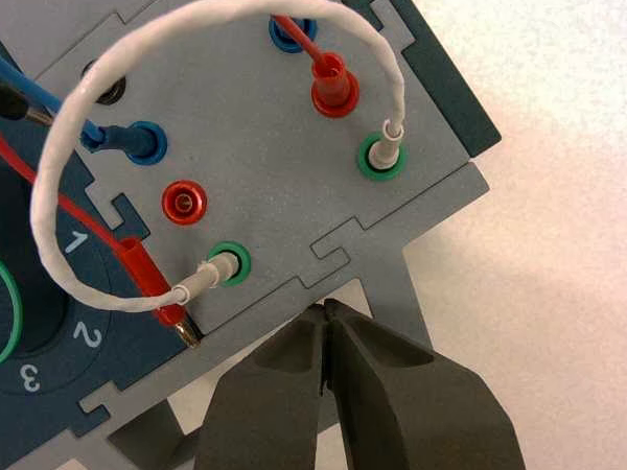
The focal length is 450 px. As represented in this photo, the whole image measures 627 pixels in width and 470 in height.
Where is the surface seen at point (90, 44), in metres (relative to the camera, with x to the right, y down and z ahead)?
(-0.068, -0.058, 0.132)

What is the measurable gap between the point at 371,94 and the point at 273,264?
55 millimetres

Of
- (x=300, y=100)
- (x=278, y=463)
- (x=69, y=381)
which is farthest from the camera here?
(x=69, y=381)

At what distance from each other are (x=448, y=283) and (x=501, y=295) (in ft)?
0.073

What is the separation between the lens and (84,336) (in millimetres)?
163

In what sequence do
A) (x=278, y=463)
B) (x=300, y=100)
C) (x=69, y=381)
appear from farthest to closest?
(x=69, y=381), (x=300, y=100), (x=278, y=463)

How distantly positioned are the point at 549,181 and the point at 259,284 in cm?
13.1

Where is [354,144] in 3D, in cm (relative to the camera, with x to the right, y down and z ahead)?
(1.1, -2.5, 12.3)

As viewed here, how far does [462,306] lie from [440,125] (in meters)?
0.100

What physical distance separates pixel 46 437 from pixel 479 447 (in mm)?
172

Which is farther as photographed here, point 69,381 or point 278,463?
point 69,381

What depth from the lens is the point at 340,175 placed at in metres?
0.124

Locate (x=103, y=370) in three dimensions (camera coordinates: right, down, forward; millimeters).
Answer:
(-79, 51, 163)

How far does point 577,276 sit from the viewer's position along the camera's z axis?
0.188 metres

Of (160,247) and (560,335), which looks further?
(560,335)

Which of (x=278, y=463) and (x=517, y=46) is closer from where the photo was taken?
(x=278, y=463)

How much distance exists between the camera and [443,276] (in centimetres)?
19.4

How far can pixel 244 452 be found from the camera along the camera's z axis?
69 mm

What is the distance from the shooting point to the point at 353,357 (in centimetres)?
10.1

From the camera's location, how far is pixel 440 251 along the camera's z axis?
19.4cm

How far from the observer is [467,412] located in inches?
2.90

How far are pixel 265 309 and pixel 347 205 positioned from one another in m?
0.039

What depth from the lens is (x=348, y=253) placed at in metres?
0.127
